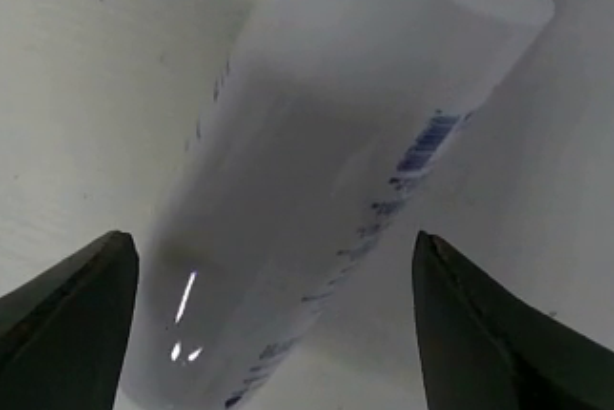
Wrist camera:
Q: What side-to-side motion aligns the claw with the white tube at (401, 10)?
A: 0.020 m to the right
Q: Estimate depth: the white tube.
A: 0.106 m
